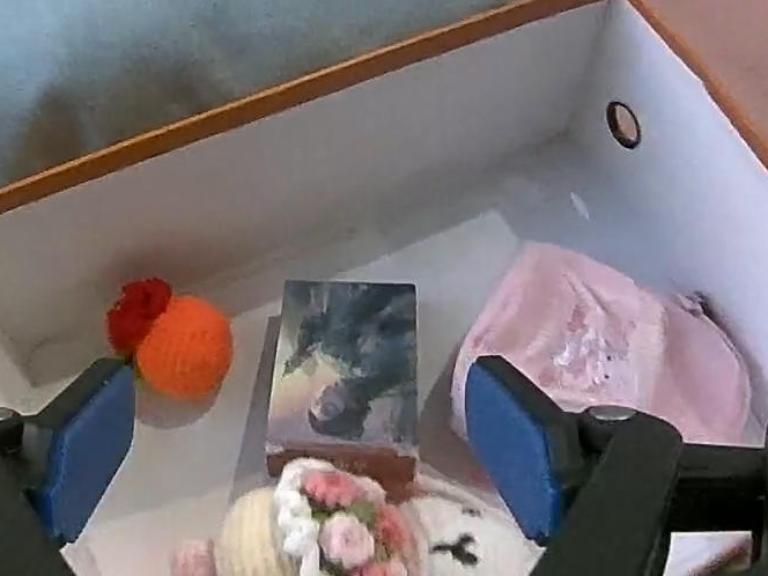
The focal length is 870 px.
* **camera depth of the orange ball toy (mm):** 320
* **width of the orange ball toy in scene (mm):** 50
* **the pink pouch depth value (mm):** 315
